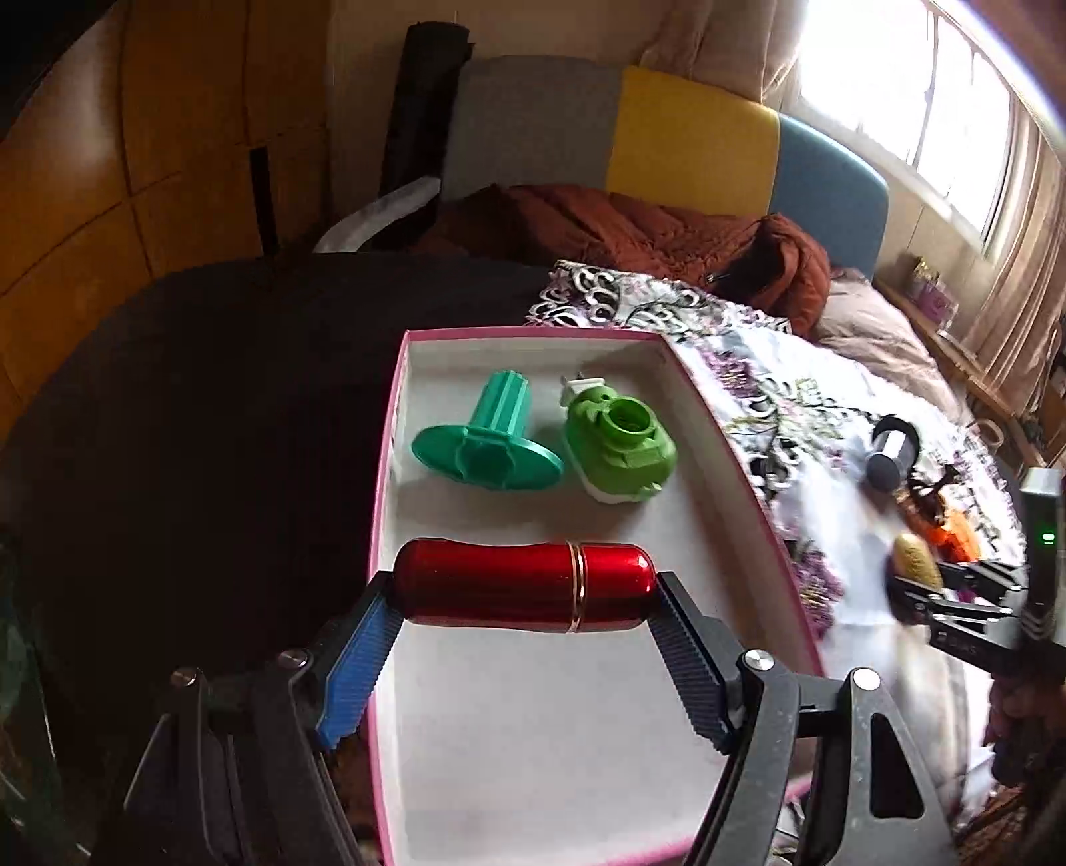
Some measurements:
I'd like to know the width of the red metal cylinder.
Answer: 2.3 cm
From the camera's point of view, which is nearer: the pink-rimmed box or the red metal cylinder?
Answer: The red metal cylinder
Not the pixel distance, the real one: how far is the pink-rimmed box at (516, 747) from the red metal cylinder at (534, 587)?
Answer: 9.0 cm
